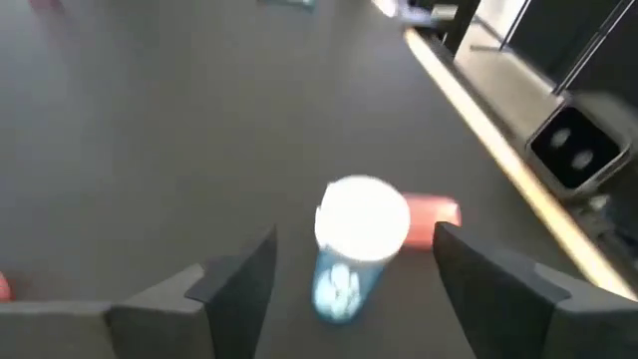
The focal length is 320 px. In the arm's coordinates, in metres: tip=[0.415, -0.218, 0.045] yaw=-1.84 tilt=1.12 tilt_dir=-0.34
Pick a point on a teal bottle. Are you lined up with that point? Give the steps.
Teal bottle: pixel (355, 244)
Spot straight below the gripper: (351, 239)
Error right in the image ≈ -0.001 m
Error up in the image ≈ -0.005 m
Image right, in the arm's axes = (cos(yaw), sin(yaw)) = (cos(-1.84), sin(-1.84)) = (-0.266, -0.964)
Image up, in the arm's axes = (-sin(yaw), cos(yaw)) = (0.964, -0.266)
Move = error right × image right + error up × image up = -0.001 × (-0.266, -0.964) + (-0.005) × (0.964, -0.266) = (-0.005, 0.002) m
New position = tip + move = (0.415, -0.218) + (-0.005, 0.002) = (0.410, -0.216) m
Length of the move = √((-0.005)² + 0.002²) = 0.005 m
Lined up (within 0.02 m)? 0.005 < 0.02, so yes
